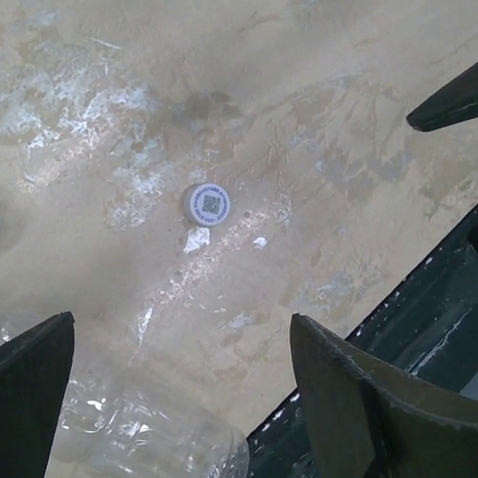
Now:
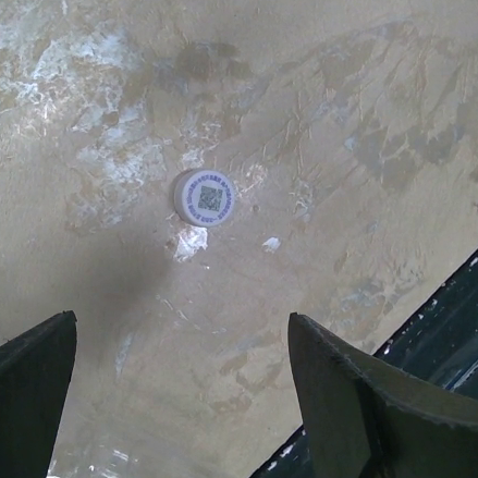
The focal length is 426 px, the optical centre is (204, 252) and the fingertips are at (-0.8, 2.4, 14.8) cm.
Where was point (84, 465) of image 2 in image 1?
[113, 417]
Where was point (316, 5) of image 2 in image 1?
[288, 65]
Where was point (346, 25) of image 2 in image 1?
[312, 78]
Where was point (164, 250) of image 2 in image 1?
[176, 245]
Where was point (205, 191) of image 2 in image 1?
[208, 199]
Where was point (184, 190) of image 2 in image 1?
[191, 198]
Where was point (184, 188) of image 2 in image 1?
[191, 197]
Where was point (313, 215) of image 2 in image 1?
[292, 220]
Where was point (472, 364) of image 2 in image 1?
[433, 347]
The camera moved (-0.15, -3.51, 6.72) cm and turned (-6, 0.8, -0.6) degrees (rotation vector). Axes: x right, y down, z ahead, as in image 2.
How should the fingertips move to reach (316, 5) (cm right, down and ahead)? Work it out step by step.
Match in image 1: (288, 65)
Lens distortion: small
With the camera's turn undone = (288, 65) rotated by (6, -0.8, 0.6) degrees = (288, 11)
Disparity in x = 288 − 316 = -28 px
Pixels from centre = 288 − 204 = 84 px
Depth = (focal length × move right − pixels from centre × move ahead) / disparity = (426 × (-0.15) − 84 × 6.72) / (-28) = (-63.9 − 564.48) / (-28) = -628.38 / (-28) = 22.4 cm
Right of the camera ≈ 6.0 cm
Down from the camera ≈ -13.1 cm
Offset = (right, down, depth) − fingertips = (6.0, -13.1, 22.4) − (-0.8, 2.4, 14.8) = (6.8, -15.5, 7.6) cm
Between the fingers? no
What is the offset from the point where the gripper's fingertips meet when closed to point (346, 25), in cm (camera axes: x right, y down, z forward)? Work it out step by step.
Match in image 1: (312, 78)
Lens distortion: small
With the camera's turn undone = (312, 78) rotated by (6, -0.8, 0.6) degrees = (313, 25)
Disparity in x = 313 − 346 = -33 px
Pixels from centre = 313 − 204 = 109 px
Depth = (focal length × move right − pixels from centre × move ahead) / disparity = (426 × (-0.15) − 109 × 6.72) / (-33) = (-63.9 − 732.48) / (-33) = -796.38 / (-33) = 24.1 cm
Right of the camera ≈ 8.2 cm
Down from the camera ≈ -13.0 cm
Offset = (right, down, depth) − fingertips = (8.2, -13.0, 24.1) − (-0.8, 2.4, 14.8) = (9.0, -15.4, 9.3) cm
Between the fingers? no
